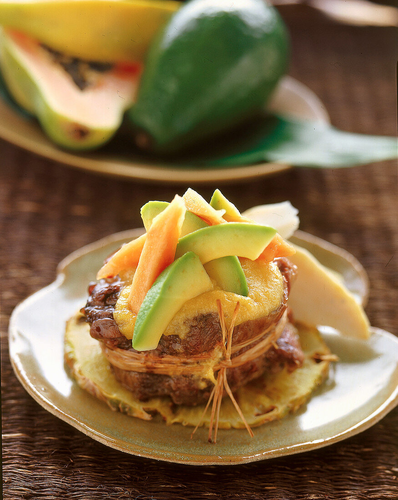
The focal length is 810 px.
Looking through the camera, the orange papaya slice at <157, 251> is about 300mm away.
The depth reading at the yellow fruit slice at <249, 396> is 339mm.
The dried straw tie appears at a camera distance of 321mm.
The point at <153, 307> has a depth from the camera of 294mm.
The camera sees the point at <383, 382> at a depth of 340mm.
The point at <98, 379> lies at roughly 339mm from the camera.
